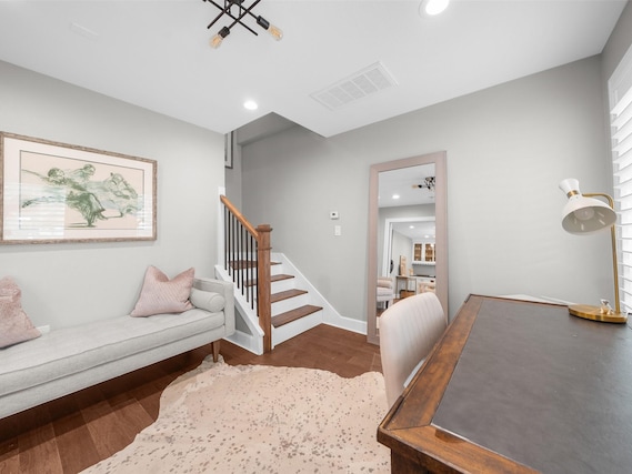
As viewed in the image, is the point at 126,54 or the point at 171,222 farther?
the point at 171,222

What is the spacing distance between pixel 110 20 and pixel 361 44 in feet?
5.19

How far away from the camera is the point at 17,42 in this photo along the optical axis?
1753mm

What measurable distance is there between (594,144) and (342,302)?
2.66 metres

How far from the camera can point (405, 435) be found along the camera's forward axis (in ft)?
1.59

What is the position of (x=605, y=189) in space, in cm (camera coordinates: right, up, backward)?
(209, 34, -180)

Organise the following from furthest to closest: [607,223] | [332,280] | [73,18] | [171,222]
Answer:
[332,280]
[171,222]
[73,18]
[607,223]

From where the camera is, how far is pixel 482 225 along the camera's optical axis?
227cm

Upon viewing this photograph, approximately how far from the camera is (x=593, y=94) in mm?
1834

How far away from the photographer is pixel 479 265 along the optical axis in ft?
7.48

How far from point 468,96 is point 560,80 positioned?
2.08 ft

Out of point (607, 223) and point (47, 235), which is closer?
point (607, 223)

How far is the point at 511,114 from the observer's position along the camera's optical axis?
84.9 inches

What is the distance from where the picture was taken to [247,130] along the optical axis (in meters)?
4.10

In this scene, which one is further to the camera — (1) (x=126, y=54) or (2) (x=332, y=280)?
(2) (x=332, y=280)

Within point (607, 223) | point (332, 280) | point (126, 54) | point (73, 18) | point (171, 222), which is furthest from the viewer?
point (332, 280)

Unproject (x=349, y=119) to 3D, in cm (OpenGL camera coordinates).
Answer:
(38, 131, -284)

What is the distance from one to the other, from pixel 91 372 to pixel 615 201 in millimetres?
3535

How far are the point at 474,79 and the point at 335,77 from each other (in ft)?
3.86

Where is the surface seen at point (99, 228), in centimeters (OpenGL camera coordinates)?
(-194, 8, -231)

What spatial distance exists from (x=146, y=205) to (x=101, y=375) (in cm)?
156

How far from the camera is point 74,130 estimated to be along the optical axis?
7.29ft

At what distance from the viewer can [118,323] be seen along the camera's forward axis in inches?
83.2
